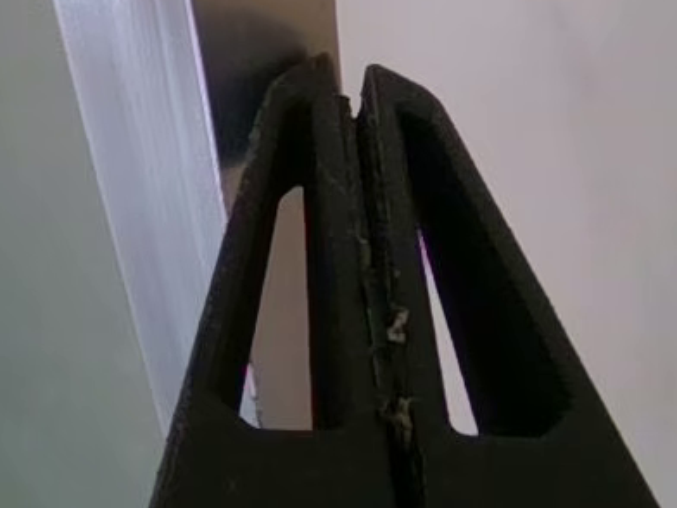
**Question:** Compute the depth of the surface at x=593, y=184 in camera coordinates.
A. 487 millimeters
B. 906 millimeters
**Answer:** A. 487 millimeters

**Question:** Is the surface at x=558, y=247 nearer to the camera than the surface at x=641, y=50, or the other way round?
A. the surface at x=558, y=247
B. the surface at x=641, y=50
**Answer:** B. the surface at x=641, y=50

**Question:** Using depth, how far is the surface at x=641, y=50 from the surface at x=558, y=247?
A. 71 millimeters
B. 45 millimeters
C. 114 millimeters
**Answer:** C. 114 millimeters

**Question:** Between the surface at x=653, y=19 and the surface at x=655, y=337, which is nearer the lens?
A. the surface at x=655, y=337
B. the surface at x=653, y=19
**Answer:** B. the surface at x=653, y=19

**Question:** From where this photo was taken, how far away is the surface at x=655, y=265?
A. 504 millimeters
B. 264 millimeters
**Answer:** A. 504 millimeters

**Question:** Where along the depth axis is the surface at x=522, y=42, counting from the camera?
A. 913 millimeters
B. 453 millimeters
C. 225 millimeters
**Answer:** B. 453 millimeters

**Question:** Length of the straight line joining the surface at x=655, y=337 and the surface at x=653, y=19?
A. 244 millimeters
B. 167 millimeters
C. 354 millimeters
D. 115 millimeters
**Answer:** B. 167 millimeters

